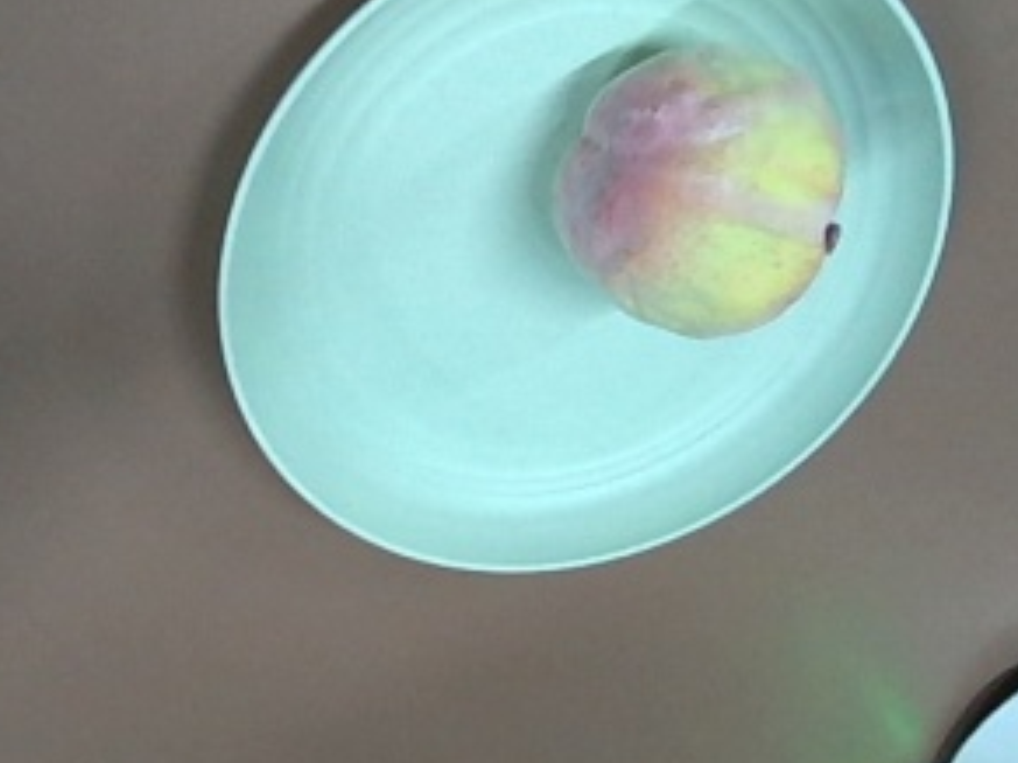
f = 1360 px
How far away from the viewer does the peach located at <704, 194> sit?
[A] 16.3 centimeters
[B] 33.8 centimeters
[B]
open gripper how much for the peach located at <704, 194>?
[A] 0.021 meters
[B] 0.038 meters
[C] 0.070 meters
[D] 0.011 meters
[C]
